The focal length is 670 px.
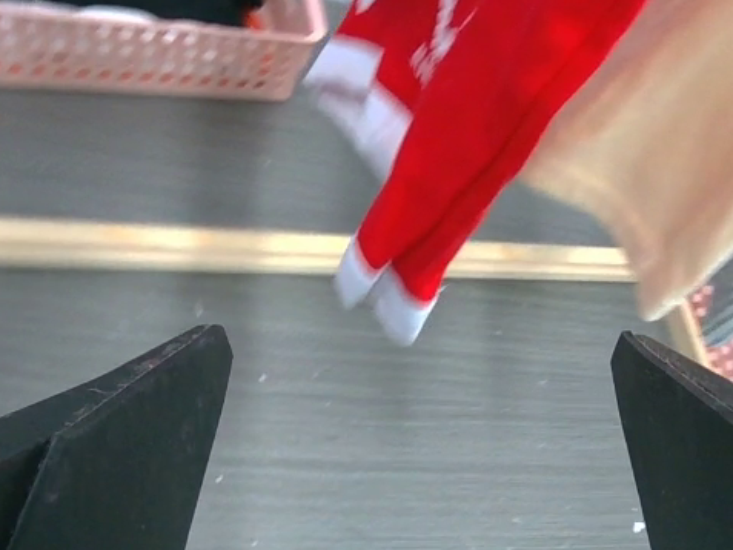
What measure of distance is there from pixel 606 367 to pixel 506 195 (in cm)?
18.4

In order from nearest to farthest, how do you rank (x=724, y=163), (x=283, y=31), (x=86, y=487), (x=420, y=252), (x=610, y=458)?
(x=86, y=487), (x=420, y=252), (x=724, y=163), (x=610, y=458), (x=283, y=31)

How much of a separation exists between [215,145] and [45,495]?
1.630 feet

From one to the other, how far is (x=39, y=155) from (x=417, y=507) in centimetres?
37.1

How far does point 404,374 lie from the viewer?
0.504 metres

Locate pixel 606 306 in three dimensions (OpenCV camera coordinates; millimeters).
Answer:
(221, 29, 594)

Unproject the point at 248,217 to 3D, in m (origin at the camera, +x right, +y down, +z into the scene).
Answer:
(-0.091, -0.045, 0.531)

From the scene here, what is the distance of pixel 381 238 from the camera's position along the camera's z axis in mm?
193

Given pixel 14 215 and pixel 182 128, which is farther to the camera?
pixel 182 128

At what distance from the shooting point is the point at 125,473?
0.103 metres

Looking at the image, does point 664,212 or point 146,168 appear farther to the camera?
point 146,168

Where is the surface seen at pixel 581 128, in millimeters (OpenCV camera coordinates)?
(91, -62, 273)

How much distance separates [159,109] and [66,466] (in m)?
0.510

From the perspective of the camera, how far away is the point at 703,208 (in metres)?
0.241

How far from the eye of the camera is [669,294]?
0.856ft

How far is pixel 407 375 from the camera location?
505 millimetres

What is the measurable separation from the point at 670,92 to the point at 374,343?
1.029 ft

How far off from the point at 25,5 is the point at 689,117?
1.568ft

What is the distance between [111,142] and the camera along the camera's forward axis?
52.6cm

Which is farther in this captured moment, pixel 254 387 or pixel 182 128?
pixel 182 128

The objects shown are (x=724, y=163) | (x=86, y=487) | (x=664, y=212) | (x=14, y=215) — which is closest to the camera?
(x=86, y=487)

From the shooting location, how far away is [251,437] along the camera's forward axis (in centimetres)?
45.0

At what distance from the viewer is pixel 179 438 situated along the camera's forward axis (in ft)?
0.403
